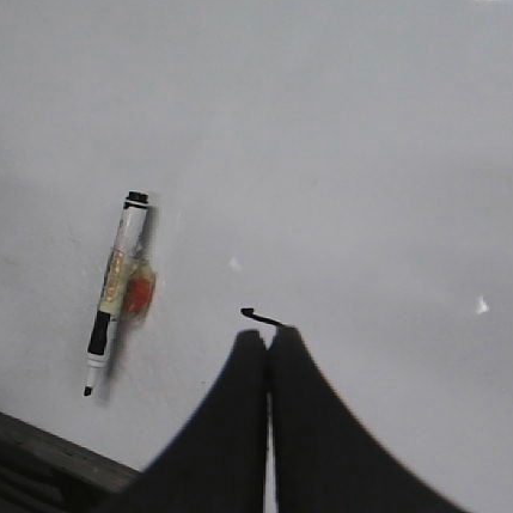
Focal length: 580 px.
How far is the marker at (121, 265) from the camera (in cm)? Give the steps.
True size ≈ 13.5 cm
Edge pixels: (90, 393), (140, 193)
Size in pixels = √((140 - 90)² + (393 - 193)²) = 206 px
Distance from the camera = focal length × true size / size in pixels = 580 × 13.5 / 206 = 38.0 cm
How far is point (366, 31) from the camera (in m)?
0.338
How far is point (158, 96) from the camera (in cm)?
40.5
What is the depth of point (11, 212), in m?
0.467
